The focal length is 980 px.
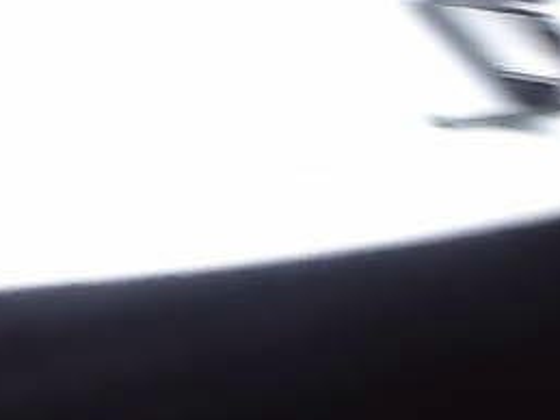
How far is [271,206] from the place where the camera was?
0.524m

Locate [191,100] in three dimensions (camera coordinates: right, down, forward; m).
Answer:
(-0.052, -0.065, 0.582)

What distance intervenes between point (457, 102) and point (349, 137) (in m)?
0.157

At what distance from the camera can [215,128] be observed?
56.8cm

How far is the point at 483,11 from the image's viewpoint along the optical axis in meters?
0.967

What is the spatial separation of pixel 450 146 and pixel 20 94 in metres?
0.308

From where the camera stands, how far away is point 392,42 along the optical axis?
0.803 meters

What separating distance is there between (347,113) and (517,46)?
318 mm

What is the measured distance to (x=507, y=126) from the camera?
0.758 meters

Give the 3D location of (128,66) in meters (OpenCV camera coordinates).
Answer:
(-0.090, -0.085, 0.585)

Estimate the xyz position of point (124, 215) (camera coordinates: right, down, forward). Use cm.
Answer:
(-7.4, 0.3, 46.6)

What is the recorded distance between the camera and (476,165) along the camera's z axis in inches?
26.78

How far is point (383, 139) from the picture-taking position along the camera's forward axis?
0.652 metres

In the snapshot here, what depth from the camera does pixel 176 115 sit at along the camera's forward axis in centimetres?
56.0

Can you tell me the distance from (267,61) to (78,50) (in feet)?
0.479

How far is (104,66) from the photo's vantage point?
57.3 centimetres

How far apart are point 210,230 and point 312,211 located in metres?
0.077

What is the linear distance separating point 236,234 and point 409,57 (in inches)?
13.99
